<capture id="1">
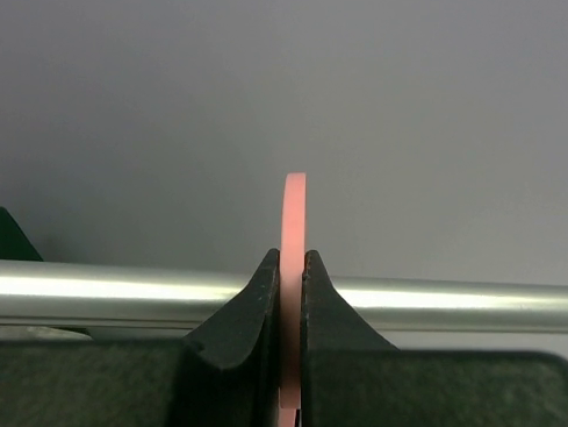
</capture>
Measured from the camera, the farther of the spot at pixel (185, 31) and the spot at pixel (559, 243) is the spot at pixel (559, 243).
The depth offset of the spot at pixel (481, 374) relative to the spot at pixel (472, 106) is -32.3cm.
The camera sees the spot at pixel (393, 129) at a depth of 36.9cm.
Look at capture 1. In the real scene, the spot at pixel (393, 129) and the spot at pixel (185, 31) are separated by 17.6cm, point to point.
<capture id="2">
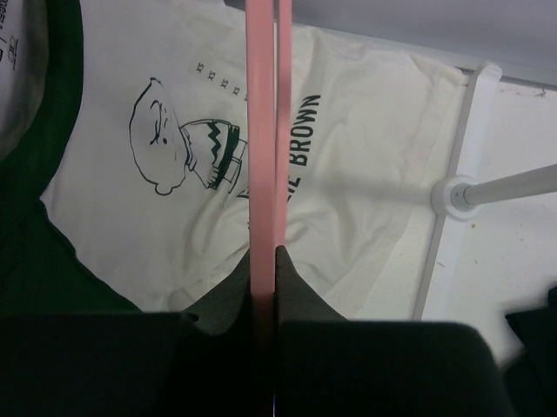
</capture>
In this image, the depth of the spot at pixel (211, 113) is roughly 37.9cm.
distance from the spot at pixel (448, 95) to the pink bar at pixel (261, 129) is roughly 44.8cm
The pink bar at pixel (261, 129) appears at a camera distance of 9.3cm.
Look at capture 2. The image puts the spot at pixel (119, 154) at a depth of 24.5cm.
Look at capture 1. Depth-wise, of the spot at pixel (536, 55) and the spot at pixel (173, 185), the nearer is the spot at pixel (536, 55).
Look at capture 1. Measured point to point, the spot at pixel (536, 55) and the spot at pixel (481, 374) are 37.2cm apart.
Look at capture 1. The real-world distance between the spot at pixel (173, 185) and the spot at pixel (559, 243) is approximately 40.6cm.
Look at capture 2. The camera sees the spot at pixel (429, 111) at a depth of 45.3cm.
